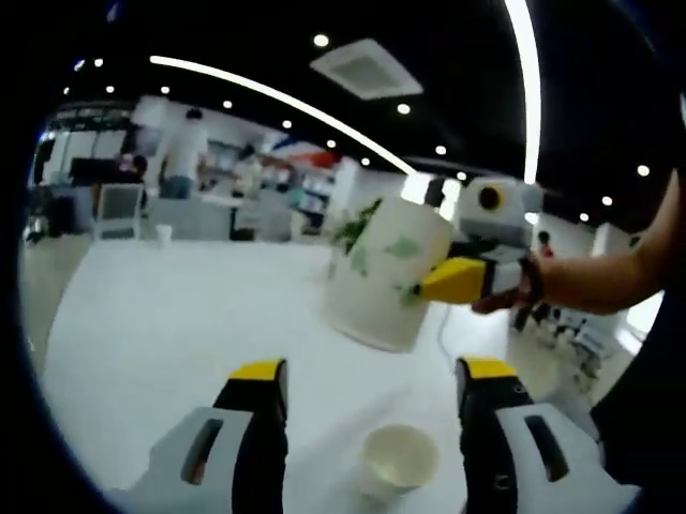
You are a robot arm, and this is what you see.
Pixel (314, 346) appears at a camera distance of 44.8 cm.
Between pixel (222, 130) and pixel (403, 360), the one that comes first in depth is pixel (403, 360).
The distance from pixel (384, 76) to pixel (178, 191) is 230.5 cm.
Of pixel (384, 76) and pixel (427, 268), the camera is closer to pixel (427, 268).
